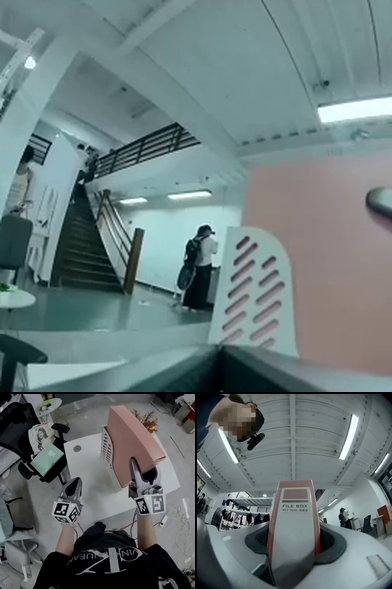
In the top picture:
- Estimate depth: the holder at <253, 286>. Answer in centimetres.
- 27 cm
- What's the depth to the folder at <327, 258>? Answer in centimetres.
- 23 cm
- From the camera, how far is point <105, 125>? Answer in centimetres.
- 619 cm
- How far off is the holder at <253, 286> from the folder at <327, 258>? Answer in centimetres.
- 11 cm
- how far away is point <342, 214> from the camera in this shot
Answer in centimetres.
- 24 cm
- At what distance from the camera does point <265, 253> appear? Answer in centimetres.
- 28 cm
- Taking 600 cm as the threshold, is point <120, 308> beyond it from the camera? Reply YES or NO.
- NO
- If you measured straight from point <105, 125> to point <115, 128> with a ruler, what would you get? Answer in centimetres.
- 31 cm
